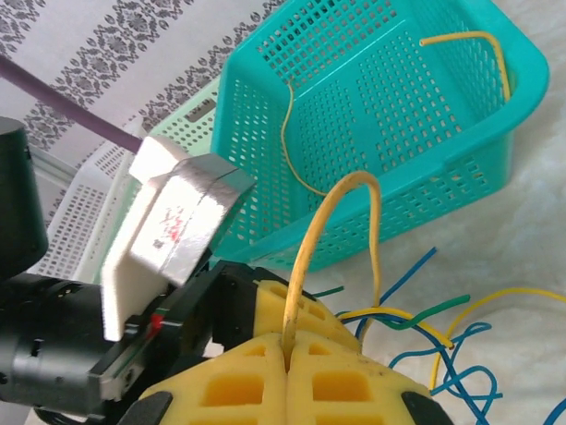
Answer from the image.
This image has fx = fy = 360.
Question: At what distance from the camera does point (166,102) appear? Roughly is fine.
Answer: 668 mm

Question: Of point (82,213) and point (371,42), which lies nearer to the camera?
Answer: point (371,42)

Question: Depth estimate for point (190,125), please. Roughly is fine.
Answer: 622 mm

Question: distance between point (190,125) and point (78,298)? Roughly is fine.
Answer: 503 mm

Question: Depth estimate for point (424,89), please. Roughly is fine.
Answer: 365 mm

